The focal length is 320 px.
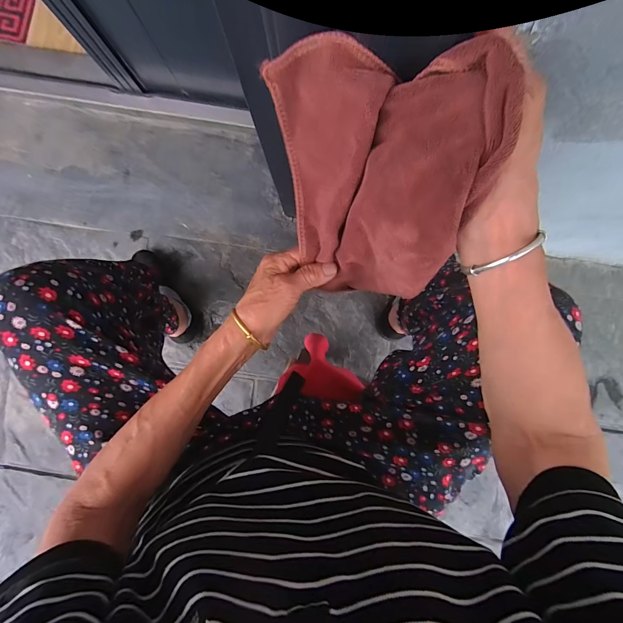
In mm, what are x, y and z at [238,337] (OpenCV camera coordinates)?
(-69, 24, 302)

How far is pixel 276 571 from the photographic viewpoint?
0.204m

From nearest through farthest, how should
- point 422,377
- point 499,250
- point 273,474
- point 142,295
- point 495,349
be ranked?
point 499,250
point 495,349
point 273,474
point 422,377
point 142,295

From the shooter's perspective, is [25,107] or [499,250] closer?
[499,250]

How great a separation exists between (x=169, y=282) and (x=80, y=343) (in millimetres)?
456

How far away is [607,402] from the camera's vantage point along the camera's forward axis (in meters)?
0.742

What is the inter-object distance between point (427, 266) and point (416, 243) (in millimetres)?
22

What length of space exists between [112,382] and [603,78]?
20.86 inches

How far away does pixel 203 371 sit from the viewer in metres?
0.299

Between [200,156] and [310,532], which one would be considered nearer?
[310,532]

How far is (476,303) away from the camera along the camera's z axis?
265mm

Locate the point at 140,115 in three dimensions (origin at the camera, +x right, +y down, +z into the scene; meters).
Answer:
(-0.395, -0.453, 0.737)

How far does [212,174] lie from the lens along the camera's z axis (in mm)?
735

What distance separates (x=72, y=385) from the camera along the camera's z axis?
0.326 metres

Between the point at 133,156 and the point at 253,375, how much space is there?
0.575m

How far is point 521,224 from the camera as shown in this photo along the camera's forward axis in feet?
0.738

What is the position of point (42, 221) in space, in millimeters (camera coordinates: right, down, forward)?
(-640, -215, 760)

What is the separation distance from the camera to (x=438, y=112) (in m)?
0.204

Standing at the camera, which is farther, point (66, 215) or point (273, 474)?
point (66, 215)

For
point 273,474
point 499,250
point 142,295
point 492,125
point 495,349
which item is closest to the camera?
point 492,125

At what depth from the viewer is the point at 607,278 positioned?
74.7 centimetres

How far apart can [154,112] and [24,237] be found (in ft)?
1.427

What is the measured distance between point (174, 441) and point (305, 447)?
138 millimetres
